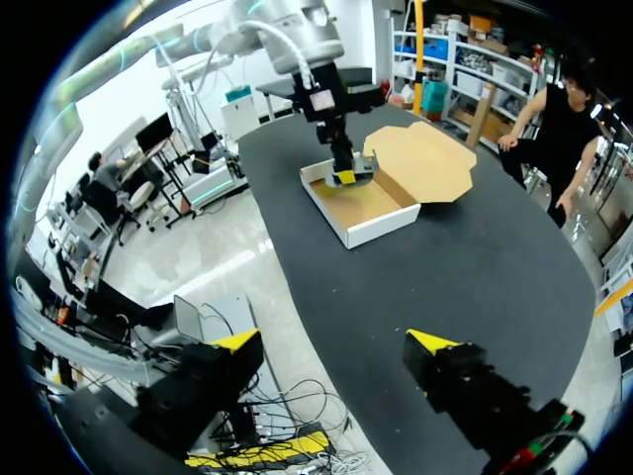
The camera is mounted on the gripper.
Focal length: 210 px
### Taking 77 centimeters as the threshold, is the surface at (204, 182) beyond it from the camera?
Yes.

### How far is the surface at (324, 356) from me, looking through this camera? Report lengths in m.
0.244 meters.

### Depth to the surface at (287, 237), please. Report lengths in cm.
35.8 centimeters.

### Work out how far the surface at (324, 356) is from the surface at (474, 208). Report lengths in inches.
16.2 inches.

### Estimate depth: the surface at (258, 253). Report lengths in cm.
128.7 centimeters.

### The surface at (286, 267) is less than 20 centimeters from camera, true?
No.

